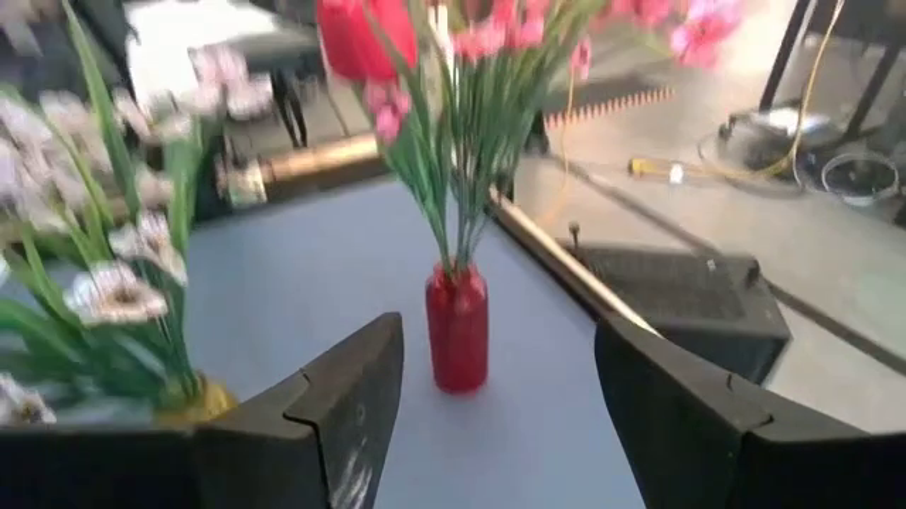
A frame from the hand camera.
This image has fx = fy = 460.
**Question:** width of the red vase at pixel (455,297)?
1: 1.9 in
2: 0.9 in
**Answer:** 1

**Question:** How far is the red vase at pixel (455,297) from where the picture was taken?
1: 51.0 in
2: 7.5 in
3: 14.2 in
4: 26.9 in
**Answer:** 3

